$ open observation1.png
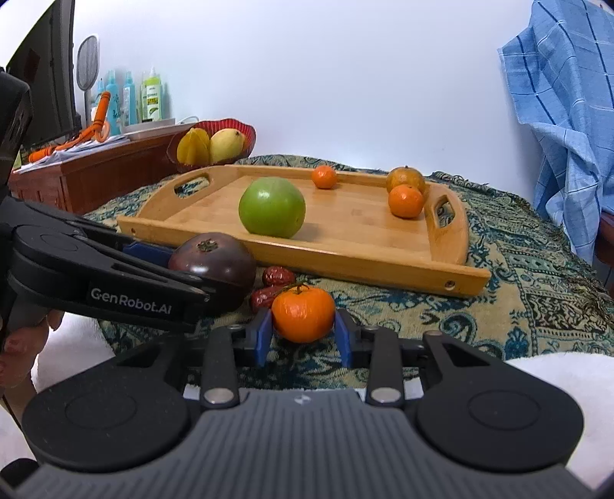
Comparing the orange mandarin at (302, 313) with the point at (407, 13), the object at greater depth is the point at (407, 13).
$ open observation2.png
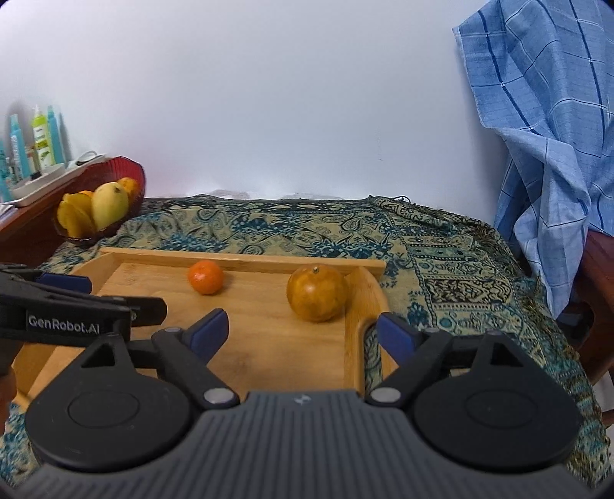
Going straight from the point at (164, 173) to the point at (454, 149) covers 68 centimeters.
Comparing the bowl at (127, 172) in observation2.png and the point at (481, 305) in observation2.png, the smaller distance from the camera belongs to the point at (481, 305) in observation2.png.
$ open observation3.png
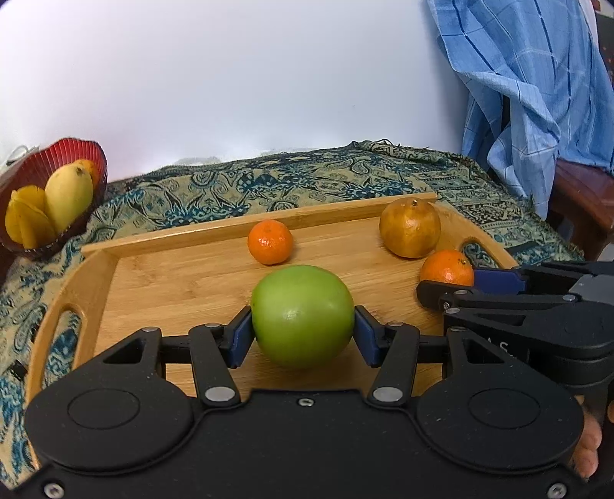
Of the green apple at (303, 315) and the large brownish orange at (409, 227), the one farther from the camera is the large brownish orange.
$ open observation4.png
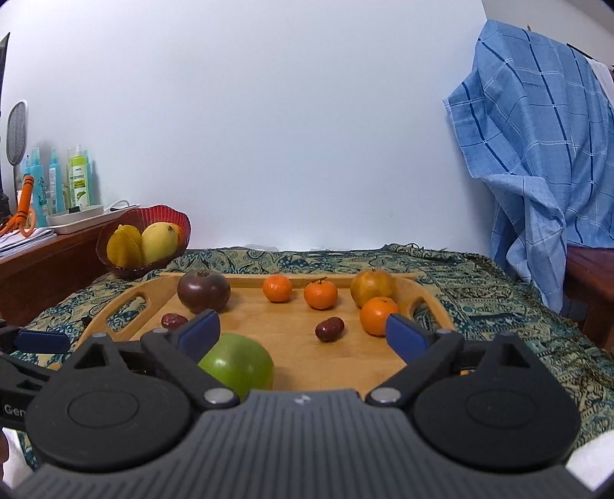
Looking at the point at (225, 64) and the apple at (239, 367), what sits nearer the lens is the apple at (239, 367).
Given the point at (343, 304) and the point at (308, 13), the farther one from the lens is the point at (308, 13).
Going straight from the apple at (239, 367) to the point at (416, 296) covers 22 centimeters.
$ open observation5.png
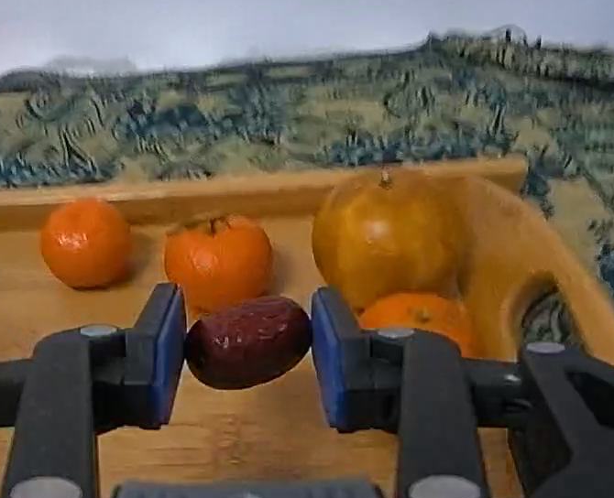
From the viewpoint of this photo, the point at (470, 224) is 26 centimeters away.
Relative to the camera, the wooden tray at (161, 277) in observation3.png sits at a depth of 22 centimeters.
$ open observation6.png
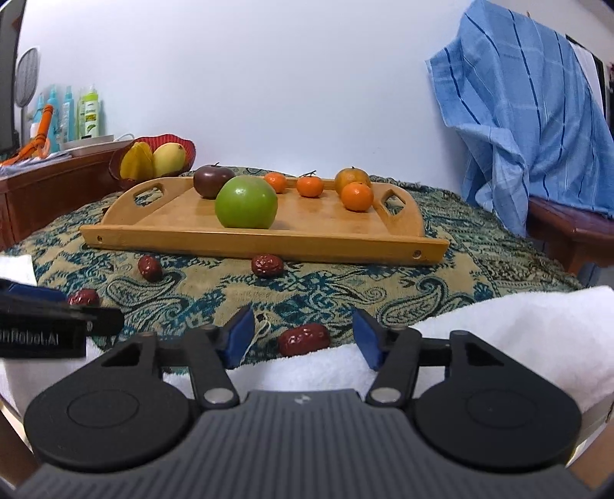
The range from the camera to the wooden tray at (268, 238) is 24 centimeters.
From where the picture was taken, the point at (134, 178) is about 52 centimeters away.
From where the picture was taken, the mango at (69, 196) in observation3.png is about 27 centimeters away.
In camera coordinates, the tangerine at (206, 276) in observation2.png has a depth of 28 centimeters.
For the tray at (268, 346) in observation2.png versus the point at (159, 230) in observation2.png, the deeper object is the point at (159, 230) in observation2.png.
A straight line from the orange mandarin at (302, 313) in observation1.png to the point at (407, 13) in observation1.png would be 79 centimeters long.
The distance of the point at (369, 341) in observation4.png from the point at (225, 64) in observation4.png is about 73 centimeters.
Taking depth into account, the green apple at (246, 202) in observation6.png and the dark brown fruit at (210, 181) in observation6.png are 17 centimeters apart.
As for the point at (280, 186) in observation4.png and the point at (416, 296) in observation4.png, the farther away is the point at (280, 186) in observation4.png.
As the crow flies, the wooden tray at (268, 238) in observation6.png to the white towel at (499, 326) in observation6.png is 19 centimeters.
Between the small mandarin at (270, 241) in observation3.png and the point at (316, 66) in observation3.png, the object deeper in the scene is the point at (316, 66) in observation3.png.
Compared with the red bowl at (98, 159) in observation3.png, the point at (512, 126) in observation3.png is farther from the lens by 9 centimeters.
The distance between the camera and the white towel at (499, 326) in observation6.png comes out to 15 centimeters.
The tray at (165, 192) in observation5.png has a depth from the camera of 29 centimeters.
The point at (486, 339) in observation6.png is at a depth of 15 centimeters.
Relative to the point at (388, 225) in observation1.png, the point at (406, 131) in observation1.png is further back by 37 centimeters.
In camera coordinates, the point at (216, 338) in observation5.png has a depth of 14 centimeters.
